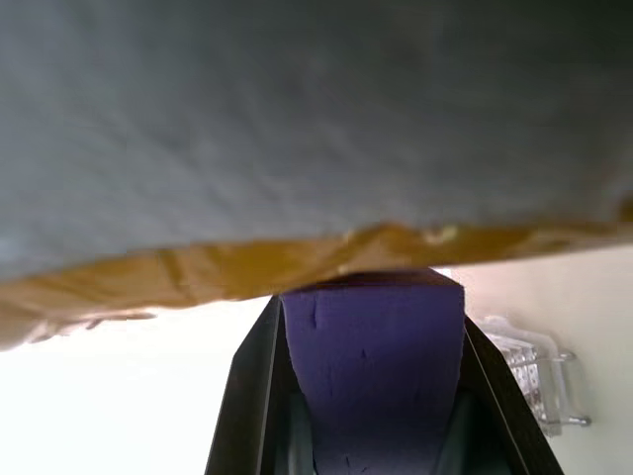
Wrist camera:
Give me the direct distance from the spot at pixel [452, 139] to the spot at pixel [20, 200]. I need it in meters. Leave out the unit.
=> 0.066
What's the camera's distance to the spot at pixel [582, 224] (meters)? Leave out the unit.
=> 0.062
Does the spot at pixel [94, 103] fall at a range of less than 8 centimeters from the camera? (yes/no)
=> yes
